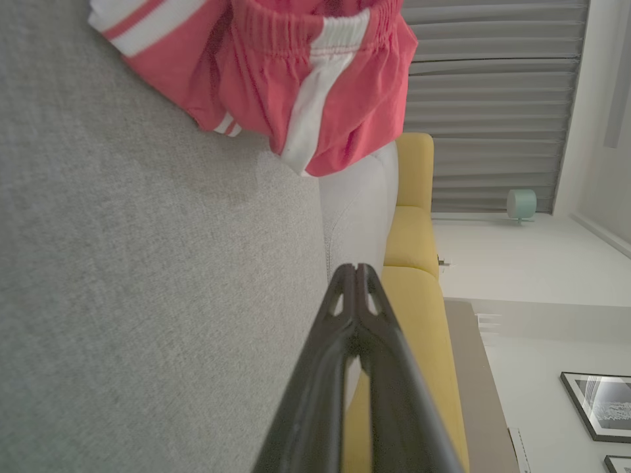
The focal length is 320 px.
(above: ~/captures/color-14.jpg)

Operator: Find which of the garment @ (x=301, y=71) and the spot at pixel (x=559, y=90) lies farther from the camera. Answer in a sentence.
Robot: Between the garment @ (x=301, y=71) and the spot at pixel (x=559, y=90), the greater distance from the camera belongs to the spot at pixel (x=559, y=90).
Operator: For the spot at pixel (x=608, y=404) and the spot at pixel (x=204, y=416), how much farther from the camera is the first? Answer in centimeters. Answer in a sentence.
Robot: The distance from the camera to the spot at pixel (x=608, y=404) exceeds that to the spot at pixel (x=204, y=416) by 117.0 cm.
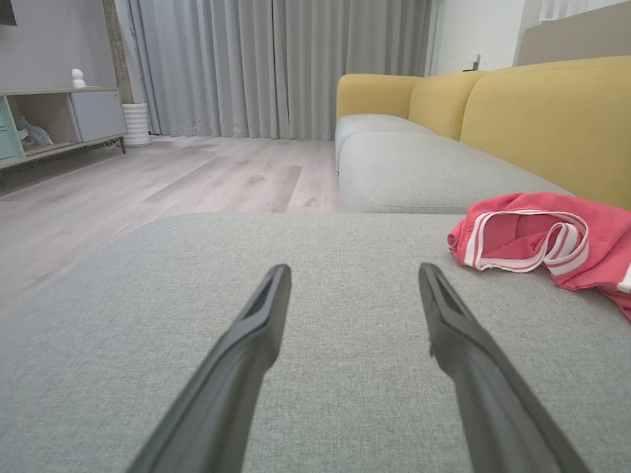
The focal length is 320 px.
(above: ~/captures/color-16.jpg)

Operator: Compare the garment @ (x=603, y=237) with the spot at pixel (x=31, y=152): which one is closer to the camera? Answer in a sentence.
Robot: Looking at the garment @ (x=603, y=237) and the spot at pixel (x=31, y=152), what sits nearer the lens is the garment @ (x=603, y=237).
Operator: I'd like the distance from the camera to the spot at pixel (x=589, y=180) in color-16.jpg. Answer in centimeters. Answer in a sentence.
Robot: Seen from the camera, the spot at pixel (x=589, y=180) in color-16.jpg lies at a depth of 72.0 cm.
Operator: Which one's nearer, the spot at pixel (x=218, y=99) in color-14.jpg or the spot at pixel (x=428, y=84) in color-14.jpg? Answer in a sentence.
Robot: From the camera's viewpoint, the closer of the spot at pixel (x=218, y=99) in color-14.jpg and the spot at pixel (x=428, y=84) in color-14.jpg is the spot at pixel (x=218, y=99) in color-14.jpg.
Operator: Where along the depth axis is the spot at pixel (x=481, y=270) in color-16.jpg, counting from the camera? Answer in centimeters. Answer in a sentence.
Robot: From where the picture was taken, the spot at pixel (x=481, y=270) in color-16.jpg is about 30.7 cm away.
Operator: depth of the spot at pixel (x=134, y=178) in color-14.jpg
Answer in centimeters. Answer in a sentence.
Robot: Measured from the camera, the spot at pixel (x=134, y=178) in color-14.jpg is 14.0 cm away.
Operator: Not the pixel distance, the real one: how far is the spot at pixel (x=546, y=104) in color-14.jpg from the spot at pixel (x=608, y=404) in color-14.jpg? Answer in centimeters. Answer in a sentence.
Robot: The segment joining the spot at pixel (x=546, y=104) in color-14.jpg and the spot at pixel (x=608, y=404) in color-14.jpg has a length of 290.7 cm.
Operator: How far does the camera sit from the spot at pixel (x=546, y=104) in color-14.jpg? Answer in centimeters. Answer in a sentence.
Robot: The spot at pixel (x=546, y=104) in color-14.jpg is at a depth of 302.3 cm.
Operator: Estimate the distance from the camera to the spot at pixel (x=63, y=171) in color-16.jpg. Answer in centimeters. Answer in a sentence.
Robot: Measured from the camera, the spot at pixel (x=63, y=171) in color-16.jpg is 231.9 cm away.
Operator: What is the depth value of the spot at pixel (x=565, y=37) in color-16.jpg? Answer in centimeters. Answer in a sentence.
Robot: Relative to the camera, the spot at pixel (x=565, y=37) in color-16.jpg sits at a depth of 124.1 cm.
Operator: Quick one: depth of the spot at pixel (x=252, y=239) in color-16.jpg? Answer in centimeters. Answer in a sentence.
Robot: The camera's distance to the spot at pixel (x=252, y=239) in color-16.jpg comes out to 40.3 cm.
